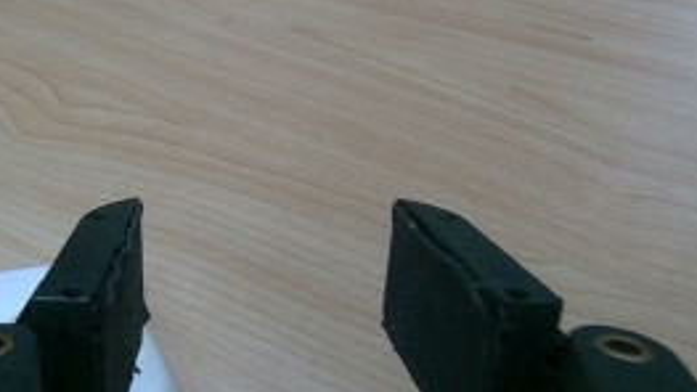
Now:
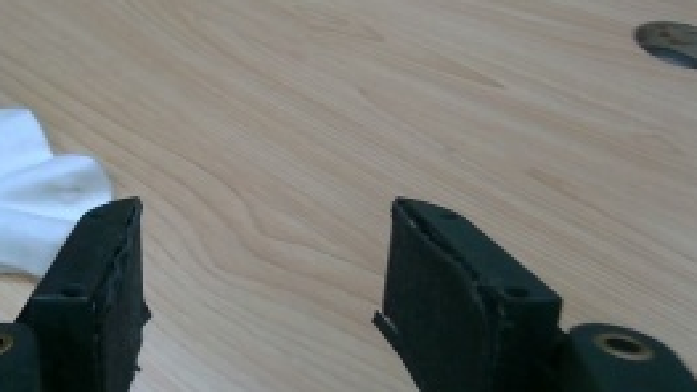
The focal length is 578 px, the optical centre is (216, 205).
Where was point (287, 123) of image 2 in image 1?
[90, 21]
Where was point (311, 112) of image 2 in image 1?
[111, 10]
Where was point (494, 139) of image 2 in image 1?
[264, 8]
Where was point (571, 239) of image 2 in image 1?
[317, 71]
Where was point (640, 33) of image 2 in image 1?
out of view
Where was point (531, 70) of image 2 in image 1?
out of view
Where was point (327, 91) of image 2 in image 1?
out of view
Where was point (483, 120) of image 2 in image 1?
out of view
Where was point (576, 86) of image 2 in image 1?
out of view
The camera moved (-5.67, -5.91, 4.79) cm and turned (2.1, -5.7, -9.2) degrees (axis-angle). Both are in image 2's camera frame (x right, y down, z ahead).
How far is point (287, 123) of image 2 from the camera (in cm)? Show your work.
In image 1: (90, 21)
Lens distortion: small
Without the rotation = (90, 21) rotated by (-2.1, 5.7, 9.2) degrees = (178, 34)
Shift in x = 178 - 287 = -109 px
Pixels from centre = 178 - 216 = -38 px
Depth = (focal length * move right - pixels from centre * move ahead) / shift = (578 * (-5.67) - (-38) * 4.79) / (-109) = (-3277.26 - (-182.02)) / (-109) = -3095.24 / (-109) = 28.4 cm
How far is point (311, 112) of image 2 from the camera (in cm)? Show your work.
In image 1: (111, 10)
Lens distortion: small
Without the rotation = (111, 10) rotated by (-2.1, 5.7, 9.2) degrees = (200, 26)
Shift in x = 200 - 311 = -111 px
Pixels from centre = 200 - 216 = -16 px
Depth = (focal length * move right - pixels from centre * move ahead) / shift = (578 * (-5.67) - (-16) * 4.79) / (-111) = (-3277.26 - (-76.64)) / (-111) = -3200.62 / (-111) = 28.8 cm
